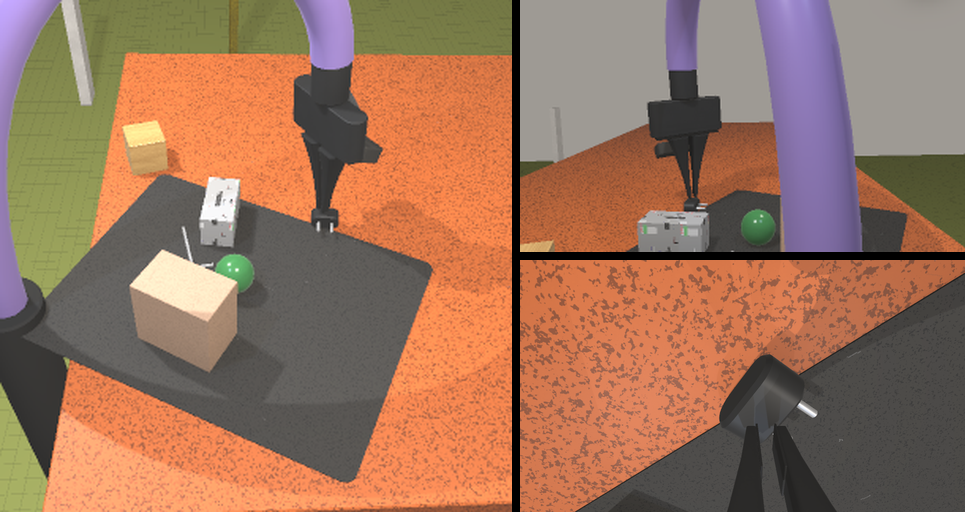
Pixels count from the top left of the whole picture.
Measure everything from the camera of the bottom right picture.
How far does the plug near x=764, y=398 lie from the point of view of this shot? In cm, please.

8.7 centimeters

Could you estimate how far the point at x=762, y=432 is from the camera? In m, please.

0.094 meters

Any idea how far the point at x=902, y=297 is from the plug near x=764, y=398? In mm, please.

84 millimeters

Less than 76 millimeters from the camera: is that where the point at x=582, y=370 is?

nope

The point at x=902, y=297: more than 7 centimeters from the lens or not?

yep

